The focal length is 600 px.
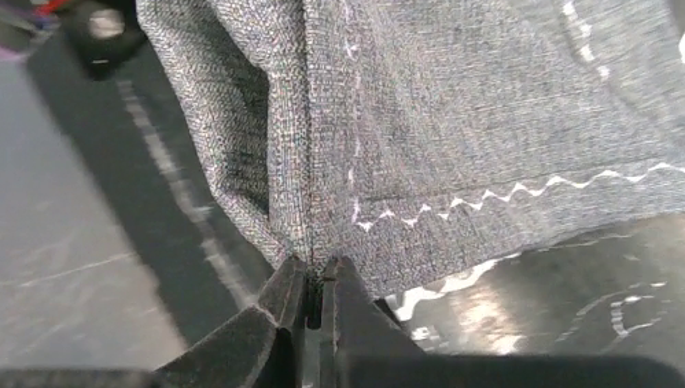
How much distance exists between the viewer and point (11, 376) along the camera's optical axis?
3.3cm

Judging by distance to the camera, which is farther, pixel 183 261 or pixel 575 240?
pixel 183 261

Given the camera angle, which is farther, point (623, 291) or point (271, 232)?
point (623, 291)

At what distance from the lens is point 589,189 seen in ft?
0.739

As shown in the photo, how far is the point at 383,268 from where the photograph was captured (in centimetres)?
16.5

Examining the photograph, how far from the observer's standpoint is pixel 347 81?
16.1 centimetres

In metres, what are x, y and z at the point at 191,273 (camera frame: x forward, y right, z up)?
(0.366, -0.093, -0.049)

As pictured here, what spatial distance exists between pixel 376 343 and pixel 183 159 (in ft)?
0.990

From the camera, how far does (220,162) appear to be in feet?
0.527

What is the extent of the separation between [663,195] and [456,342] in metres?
0.126

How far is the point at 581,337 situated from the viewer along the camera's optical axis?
0.289 m

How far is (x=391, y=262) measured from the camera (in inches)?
6.58

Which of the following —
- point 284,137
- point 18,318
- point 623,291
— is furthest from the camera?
point 18,318

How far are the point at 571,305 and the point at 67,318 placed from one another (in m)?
0.320

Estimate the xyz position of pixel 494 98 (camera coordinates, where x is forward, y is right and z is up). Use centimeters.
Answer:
(21.5, 5.5, 3.5)

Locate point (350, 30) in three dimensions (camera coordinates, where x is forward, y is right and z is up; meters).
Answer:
(0.166, 0.002, 0.045)

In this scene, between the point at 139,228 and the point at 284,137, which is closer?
the point at 284,137

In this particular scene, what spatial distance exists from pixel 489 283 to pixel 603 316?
0.056m

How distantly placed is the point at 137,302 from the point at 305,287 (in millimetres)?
288

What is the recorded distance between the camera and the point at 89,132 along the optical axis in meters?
0.393

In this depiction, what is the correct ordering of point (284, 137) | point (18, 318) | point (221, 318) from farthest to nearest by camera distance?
point (18, 318), point (221, 318), point (284, 137)

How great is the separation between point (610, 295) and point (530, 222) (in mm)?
110

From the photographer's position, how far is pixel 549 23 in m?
0.266
